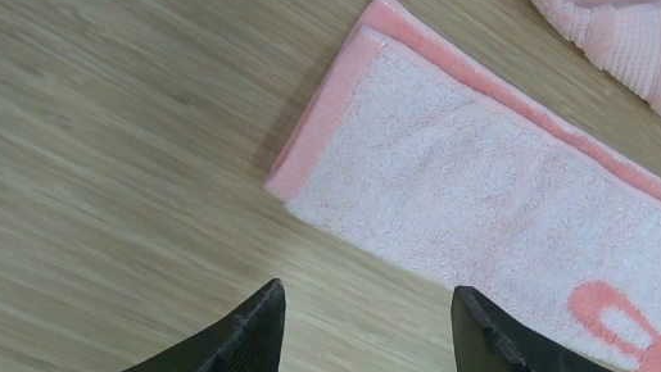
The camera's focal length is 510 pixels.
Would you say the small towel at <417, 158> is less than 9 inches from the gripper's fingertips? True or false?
True
